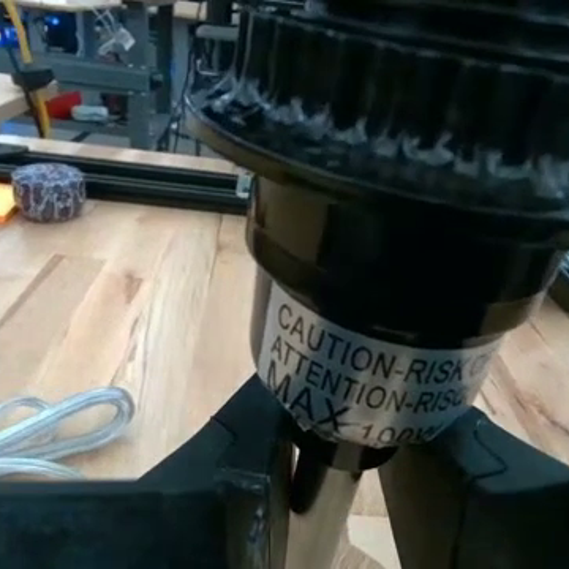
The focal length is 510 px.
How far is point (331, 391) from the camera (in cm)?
6.7
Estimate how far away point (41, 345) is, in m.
0.28
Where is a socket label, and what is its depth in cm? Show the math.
Position in the image: (375, 392)
Edges: (261, 351), (469, 405)
Apparent size = sqrt((469 - 261)^2 + (405 - 351)^2) = 215 px
True size ≈ 3.0 cm
Distance = focal length * true size / apparent size = 510 * 3.0 / 215 = 7.1 cm
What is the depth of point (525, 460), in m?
0.06
